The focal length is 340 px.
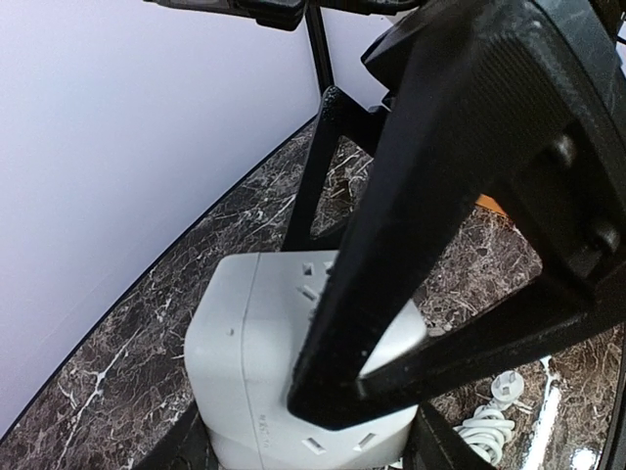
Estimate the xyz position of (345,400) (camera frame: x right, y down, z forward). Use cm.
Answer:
(0.8, 3.4, 6.4)

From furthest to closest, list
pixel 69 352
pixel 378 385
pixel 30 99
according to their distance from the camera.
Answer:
1. pixel 69 352
2. pixel 30 99
3. pixel 378 385

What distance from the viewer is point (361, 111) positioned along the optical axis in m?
0.134

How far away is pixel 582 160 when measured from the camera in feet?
0.123

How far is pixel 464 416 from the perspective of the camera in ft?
0.971

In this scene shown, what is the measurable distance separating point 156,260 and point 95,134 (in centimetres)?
25.4

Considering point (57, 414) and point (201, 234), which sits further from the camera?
point (201, 234)

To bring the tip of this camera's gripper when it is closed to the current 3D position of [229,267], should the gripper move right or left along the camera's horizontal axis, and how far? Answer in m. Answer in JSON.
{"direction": "left", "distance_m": 0.025}

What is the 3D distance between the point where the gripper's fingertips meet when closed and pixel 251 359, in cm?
4.0

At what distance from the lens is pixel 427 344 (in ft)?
0.218

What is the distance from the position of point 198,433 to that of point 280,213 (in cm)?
50.5

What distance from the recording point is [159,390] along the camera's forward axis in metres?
0.385

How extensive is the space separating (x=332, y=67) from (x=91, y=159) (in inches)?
24.73

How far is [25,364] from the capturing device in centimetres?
39.9

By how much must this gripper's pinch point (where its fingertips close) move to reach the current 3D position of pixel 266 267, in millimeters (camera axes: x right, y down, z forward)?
(-14, -45, 4)

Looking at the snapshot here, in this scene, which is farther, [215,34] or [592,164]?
[215,34]

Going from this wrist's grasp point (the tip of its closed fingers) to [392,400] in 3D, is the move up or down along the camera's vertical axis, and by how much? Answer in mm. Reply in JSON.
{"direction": "up", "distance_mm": 19}

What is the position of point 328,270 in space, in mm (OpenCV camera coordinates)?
(7, 10, 94)

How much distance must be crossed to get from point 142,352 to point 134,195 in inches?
10.11

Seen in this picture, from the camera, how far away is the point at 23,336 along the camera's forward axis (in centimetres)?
39.2

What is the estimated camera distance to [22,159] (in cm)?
34.1

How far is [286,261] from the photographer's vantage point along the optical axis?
0.100 m

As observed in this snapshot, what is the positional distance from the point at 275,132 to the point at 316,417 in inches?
28.96

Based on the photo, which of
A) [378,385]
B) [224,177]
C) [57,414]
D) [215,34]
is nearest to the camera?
[378,385]

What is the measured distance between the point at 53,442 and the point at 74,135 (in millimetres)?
461

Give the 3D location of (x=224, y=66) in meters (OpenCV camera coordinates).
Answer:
(-0.154, -0.325, 0.575)

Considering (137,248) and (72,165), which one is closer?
(72,165)
